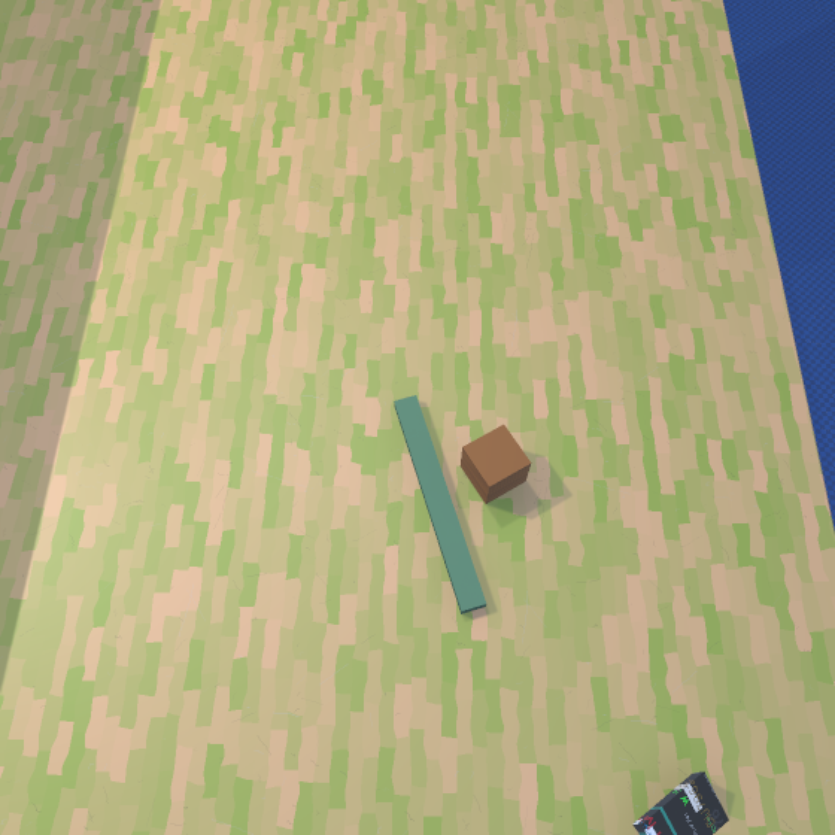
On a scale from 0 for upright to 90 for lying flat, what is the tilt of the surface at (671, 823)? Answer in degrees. Around 54 deg.
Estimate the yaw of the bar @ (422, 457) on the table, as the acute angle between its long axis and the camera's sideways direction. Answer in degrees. Around 73 deg.
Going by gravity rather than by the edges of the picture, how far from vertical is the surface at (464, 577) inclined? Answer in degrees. Around 90 deg.
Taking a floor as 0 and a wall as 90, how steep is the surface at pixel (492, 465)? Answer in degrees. Around 0 deg.
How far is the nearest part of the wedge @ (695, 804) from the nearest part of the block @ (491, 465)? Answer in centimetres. Around 27.2 centimeters.
